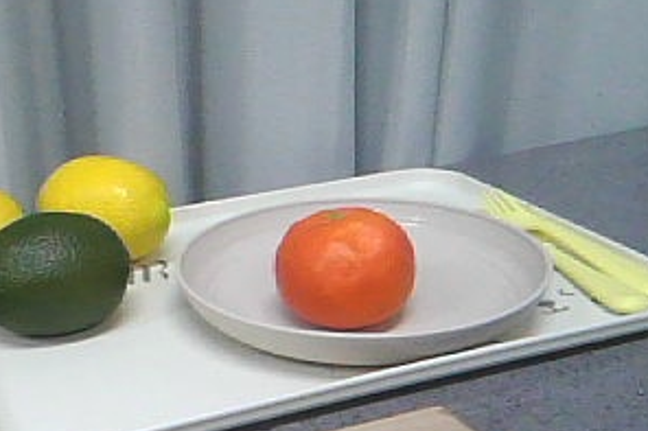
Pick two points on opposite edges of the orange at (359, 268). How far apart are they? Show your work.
Real size: about 6.7 cm
Opposite edges: (276, 268), (414, 268)
Size in pixels = 414 - 276 = 138 px
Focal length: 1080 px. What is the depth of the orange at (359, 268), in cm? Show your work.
Depth = focal length * real size / size in pixels = 1080 * 6.7 / 138 = 52.4 cm
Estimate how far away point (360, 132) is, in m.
0.806
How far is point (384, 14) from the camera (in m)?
0.763
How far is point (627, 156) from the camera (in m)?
0.801
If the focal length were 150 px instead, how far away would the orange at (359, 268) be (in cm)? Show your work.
Depth = focal length * real size / size in pixels = 150 * 6.7 / 138 = 7.3 cm
